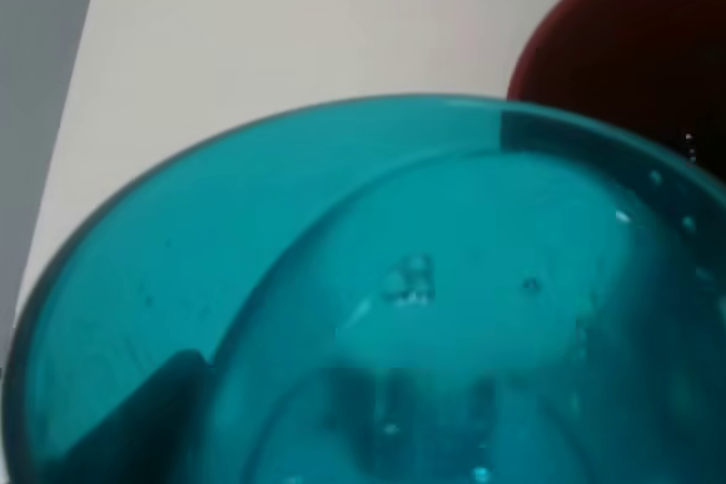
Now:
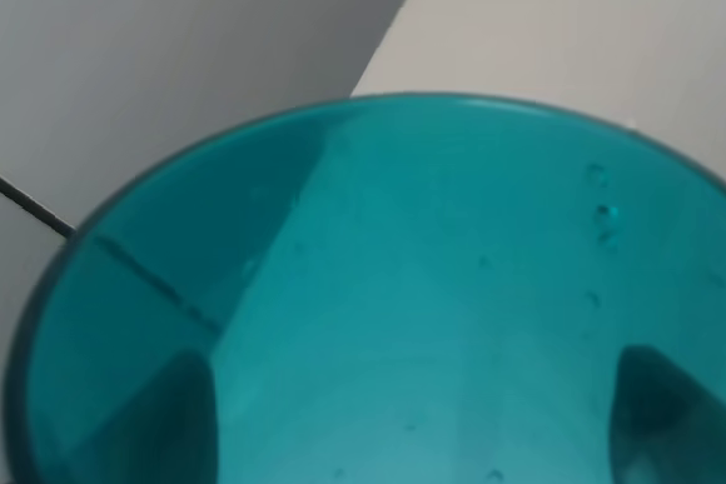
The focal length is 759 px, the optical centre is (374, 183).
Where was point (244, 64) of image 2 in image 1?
out of view
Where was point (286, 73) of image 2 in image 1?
[7, 99]
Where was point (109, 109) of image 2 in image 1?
out of view
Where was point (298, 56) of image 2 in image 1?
[15, 78]
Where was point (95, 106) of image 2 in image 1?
out of view
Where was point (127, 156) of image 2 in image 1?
out of view
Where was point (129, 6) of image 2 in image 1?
out of view
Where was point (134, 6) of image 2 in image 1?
out of view
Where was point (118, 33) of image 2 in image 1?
out of view
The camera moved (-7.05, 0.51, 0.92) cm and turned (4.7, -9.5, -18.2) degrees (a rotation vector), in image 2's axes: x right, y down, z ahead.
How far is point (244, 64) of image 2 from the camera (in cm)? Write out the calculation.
Same point in image 1: out of view, so can't triangulate
Depth by eye ≈ 49.6 cm
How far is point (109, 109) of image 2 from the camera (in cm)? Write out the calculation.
Same point in image 1: out of view, so can't triangulate
Depth by eye ≈ 43.2 cm
